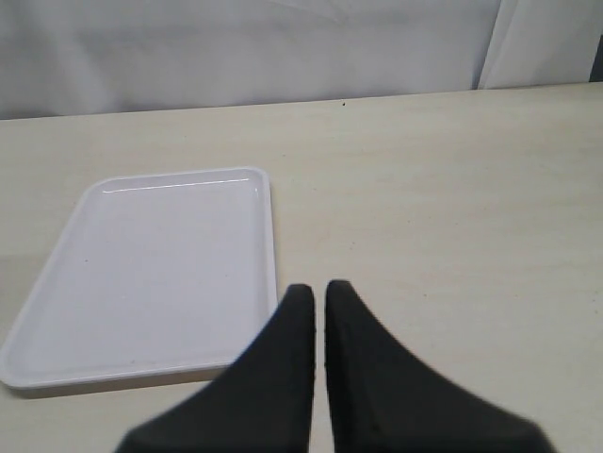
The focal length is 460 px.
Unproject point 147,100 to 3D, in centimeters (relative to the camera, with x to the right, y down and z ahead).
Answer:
(-22.3, -15.5, 67.8)

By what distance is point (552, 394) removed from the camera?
0.967 ft

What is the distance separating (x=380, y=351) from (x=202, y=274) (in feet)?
1.10

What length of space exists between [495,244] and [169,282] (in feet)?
0.93

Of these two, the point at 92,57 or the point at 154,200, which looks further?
the point at 92,57

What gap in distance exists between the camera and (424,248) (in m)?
0.41

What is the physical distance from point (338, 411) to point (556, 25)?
681 mm

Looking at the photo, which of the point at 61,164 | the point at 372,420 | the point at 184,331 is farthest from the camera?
the point at 61,164

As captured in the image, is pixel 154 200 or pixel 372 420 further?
pixel 154 200

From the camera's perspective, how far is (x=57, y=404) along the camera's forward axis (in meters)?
0.31

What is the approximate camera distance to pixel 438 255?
40.3cm

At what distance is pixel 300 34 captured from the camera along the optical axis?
62.0 cm

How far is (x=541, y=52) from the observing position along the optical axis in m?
0.64

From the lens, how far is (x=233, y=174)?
51.6 cm

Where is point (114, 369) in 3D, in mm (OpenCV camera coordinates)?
(-129, 112, 324)

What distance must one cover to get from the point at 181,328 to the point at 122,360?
45 mm

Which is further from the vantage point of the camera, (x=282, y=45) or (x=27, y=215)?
(x=282, y=45)

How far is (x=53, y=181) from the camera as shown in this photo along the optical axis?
0.53 meters

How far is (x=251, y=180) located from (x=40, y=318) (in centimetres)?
23.6

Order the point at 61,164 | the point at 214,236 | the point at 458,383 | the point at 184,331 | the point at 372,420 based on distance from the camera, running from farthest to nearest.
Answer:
the point at 61,164, the point at 214,236, the point at 184,331, the point at 458,383, the point at 372,420

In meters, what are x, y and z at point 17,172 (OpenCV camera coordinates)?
(-0.336, -0.041, 0.556)

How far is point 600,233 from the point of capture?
1.366 feet

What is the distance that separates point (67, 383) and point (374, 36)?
0.53 meters
